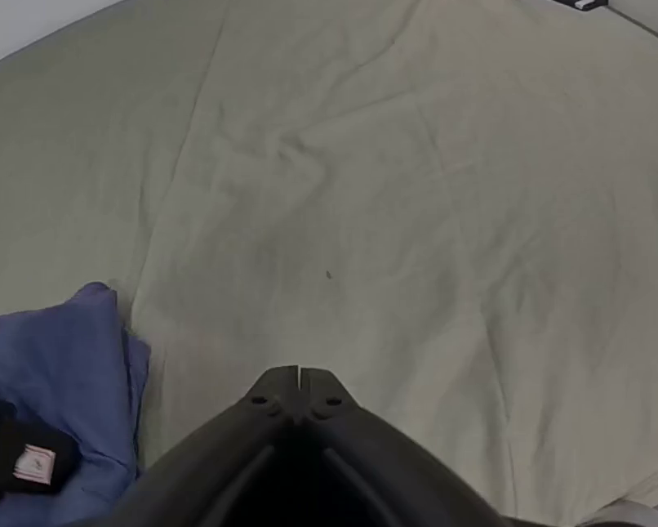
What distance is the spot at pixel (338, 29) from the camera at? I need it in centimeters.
about 49.9 centimeters
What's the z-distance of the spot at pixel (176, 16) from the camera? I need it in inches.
about 27.1 inches
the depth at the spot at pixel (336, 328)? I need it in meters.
about 0.266 meters
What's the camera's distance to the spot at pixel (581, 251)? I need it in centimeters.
about 25.6 centimeters
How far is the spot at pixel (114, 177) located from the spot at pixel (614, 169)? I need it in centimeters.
about 42.7 centimeters
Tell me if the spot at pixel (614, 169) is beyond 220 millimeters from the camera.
yep
